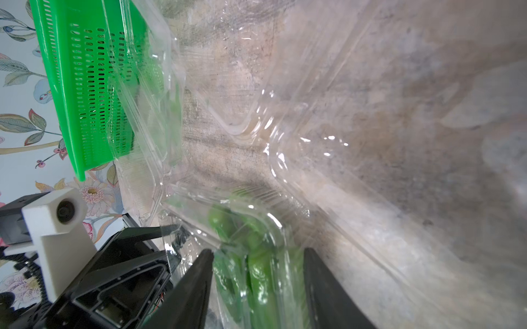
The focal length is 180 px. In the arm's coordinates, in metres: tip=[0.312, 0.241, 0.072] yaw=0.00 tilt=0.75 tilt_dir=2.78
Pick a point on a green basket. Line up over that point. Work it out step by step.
Green basket: pixel (83, 53)
Going straight down, the gripper lands at: (311, 215)
Gap right in the image: about -0.279 m
Gap up in the image: about 0.138 m
Image right, in the arm's axes = (cos(yaw), sin(yaw)) = (cos(0.00), sin(0.00)) = (1.000, 0.000)
Image up, in the arm's axes = (-sin(yaw), cos(yaw)) = (0.000, 1.000)
Move = gap right * image right + gap up * image up = -0.279 * (1.000, 0.000) + 0.138 * (0.000, 1.000) = (-0.279, 0.138) m
Goal = tip + move = (0.312, 0.241) + (-0.279, 0.138) = (0.033, 0.379) m
Length of the move = sqrt((-0.279)^2 + 0.138^2) = 0.311 m
Lined up before moving (within 0.02 m)? 0.311 >= 0.02, so no
